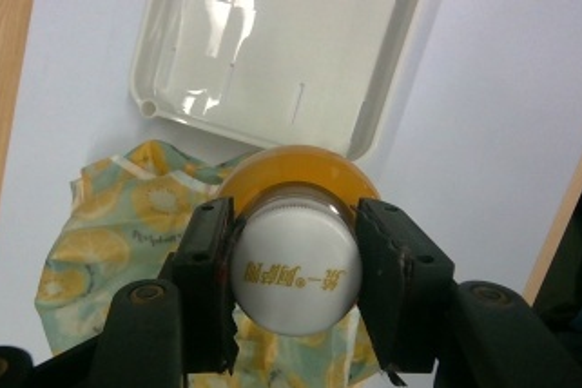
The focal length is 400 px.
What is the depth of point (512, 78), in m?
0.314
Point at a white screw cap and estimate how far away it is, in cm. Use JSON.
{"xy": [292, 272], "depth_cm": 9.1}
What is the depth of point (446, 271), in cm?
7.4
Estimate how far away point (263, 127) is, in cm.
34.5
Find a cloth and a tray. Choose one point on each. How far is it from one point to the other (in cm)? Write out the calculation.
Cloth: pixel (100, 245), depth ≈ 26.7 cm
Tray: pixel (149, 62), depth ≈ 32.9 cm
Offset across the image ≈ 15.0 cm
Depth offset = 32.9 − 26.7 = 6.2 cm
Straight-line distance = √(offset across the image² + depth offset²) = √(15.0² + 6.2²) = 16.2 cm
